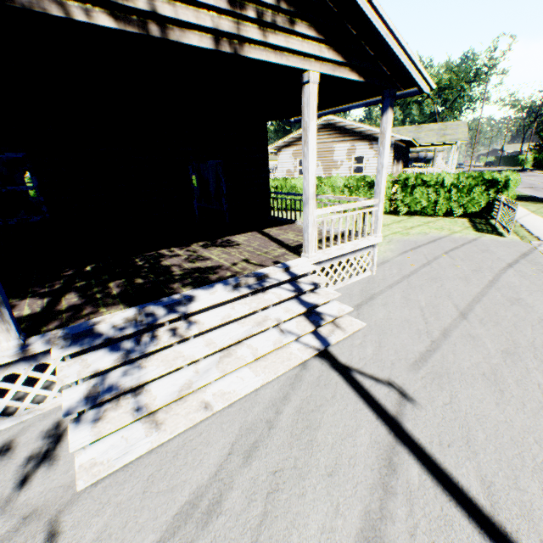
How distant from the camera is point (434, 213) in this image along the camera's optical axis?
15.1 m

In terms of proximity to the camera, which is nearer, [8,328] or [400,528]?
[400,528]

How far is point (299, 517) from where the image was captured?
8.09ft

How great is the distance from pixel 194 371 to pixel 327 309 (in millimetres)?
2658

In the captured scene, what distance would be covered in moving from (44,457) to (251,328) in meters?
2.86

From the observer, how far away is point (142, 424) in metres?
3.24

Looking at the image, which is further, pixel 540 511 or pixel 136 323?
pixel 136 323

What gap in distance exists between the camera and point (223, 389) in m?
3.71

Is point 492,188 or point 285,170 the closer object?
point 492,188

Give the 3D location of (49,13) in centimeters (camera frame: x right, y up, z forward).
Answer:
(-224, 261, 274)

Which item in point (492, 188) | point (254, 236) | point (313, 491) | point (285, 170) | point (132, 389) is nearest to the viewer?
point (313, 491)

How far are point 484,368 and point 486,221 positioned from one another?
41.4 feet

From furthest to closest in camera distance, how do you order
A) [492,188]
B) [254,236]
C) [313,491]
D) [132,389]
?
[492,188]
[254,236]
[132,389]
[313,491]

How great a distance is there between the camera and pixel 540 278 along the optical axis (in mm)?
6965

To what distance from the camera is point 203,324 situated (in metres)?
4.14

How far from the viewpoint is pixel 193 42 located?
3559mm

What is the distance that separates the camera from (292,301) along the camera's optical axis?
5137 millimetres

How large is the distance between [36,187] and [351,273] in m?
8.26

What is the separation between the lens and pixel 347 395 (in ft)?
12.3

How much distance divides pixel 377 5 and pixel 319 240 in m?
4.72

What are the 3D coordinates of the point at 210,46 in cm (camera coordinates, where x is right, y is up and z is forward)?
(-83, 307, 370)

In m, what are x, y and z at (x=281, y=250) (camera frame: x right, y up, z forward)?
(0.25, 0.52, 6.85)

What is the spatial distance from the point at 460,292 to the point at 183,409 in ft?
21.3
